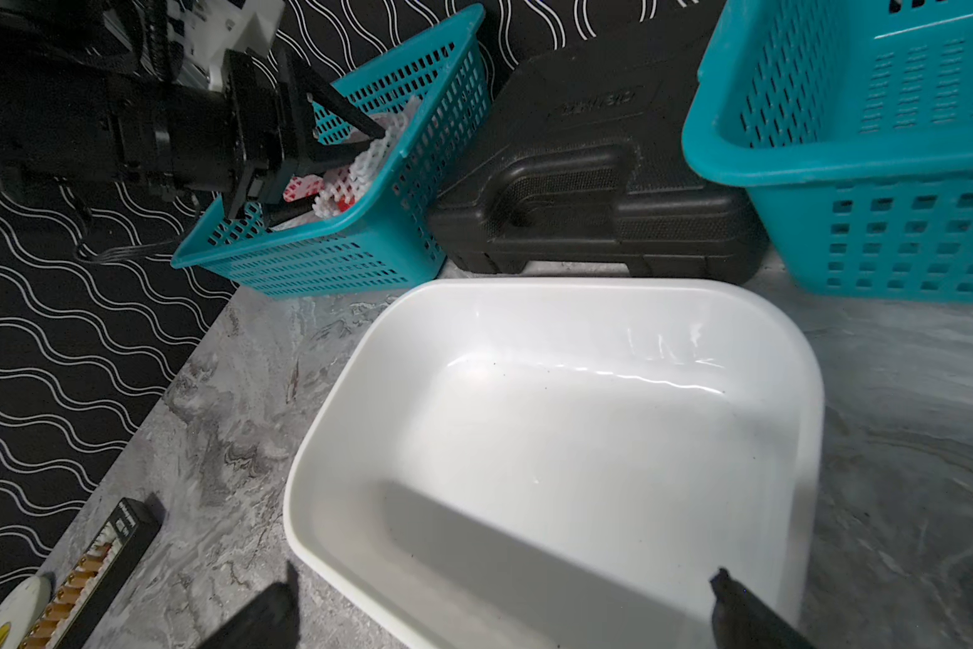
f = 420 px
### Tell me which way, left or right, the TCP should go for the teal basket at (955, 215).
right

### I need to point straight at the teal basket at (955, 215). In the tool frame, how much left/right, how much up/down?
right 145 mm and up 68 mm

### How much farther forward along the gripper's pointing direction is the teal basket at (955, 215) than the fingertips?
83 mm

